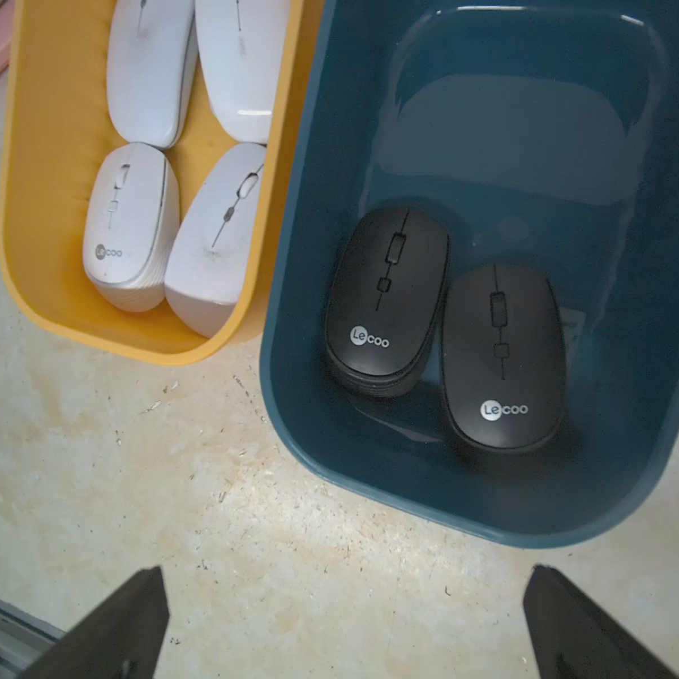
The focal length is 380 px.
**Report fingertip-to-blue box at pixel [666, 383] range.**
14 centimetres.

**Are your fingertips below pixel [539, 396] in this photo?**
Yes.

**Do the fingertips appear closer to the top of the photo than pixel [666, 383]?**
No.

